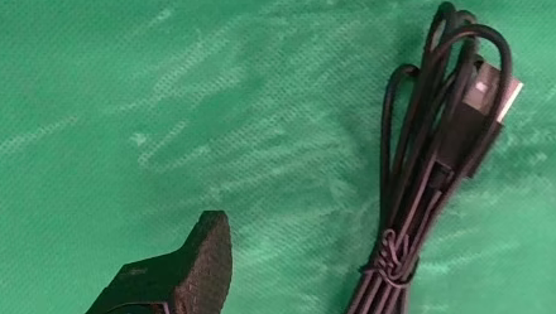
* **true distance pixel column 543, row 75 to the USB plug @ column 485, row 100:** 28 mm
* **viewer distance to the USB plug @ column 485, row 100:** 148 mm
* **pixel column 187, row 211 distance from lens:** 168 mm
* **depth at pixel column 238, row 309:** 173 mm
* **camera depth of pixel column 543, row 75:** 159 mm
